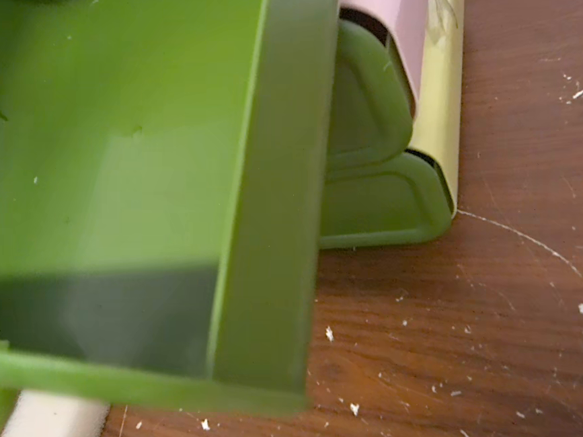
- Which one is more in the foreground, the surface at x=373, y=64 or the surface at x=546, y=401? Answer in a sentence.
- Comparing the surface at x=373, y=64 with the surface at x=546, y=401, the nearer to the camera is the surface at x=373, y=64.
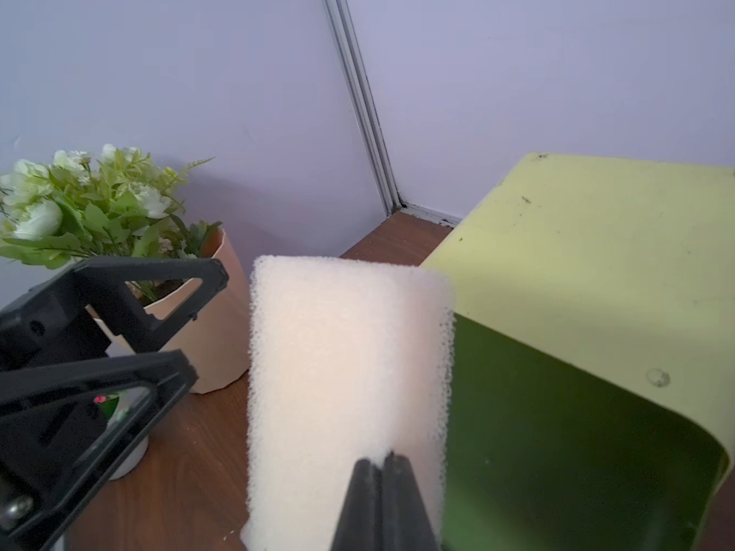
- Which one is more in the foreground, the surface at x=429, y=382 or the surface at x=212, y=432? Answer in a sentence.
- Comparing the surface at x=429, y=382 with the surface at x=212, y=432, the nearer to the camera is the surface at x=429, y=382.
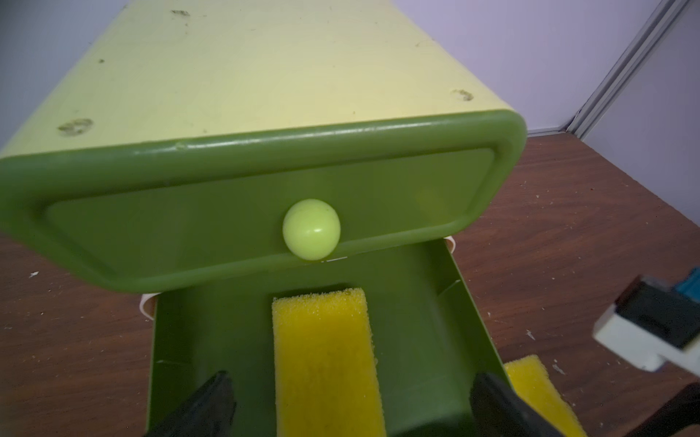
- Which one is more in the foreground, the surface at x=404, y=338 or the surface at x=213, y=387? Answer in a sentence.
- Comparing the surface at x=404, y=338 with the surface at x=213, y=387, the nearer to the camera is the surface at x=213, y=387.
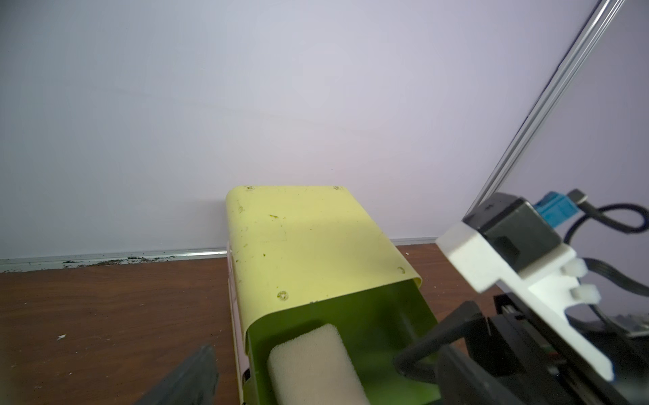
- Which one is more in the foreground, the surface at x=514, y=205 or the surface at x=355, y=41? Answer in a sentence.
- Comparing the surface at x=514, y=205 with the surface at x=355, y=41, the nearer to the camera is the surface at x=514, y=205.
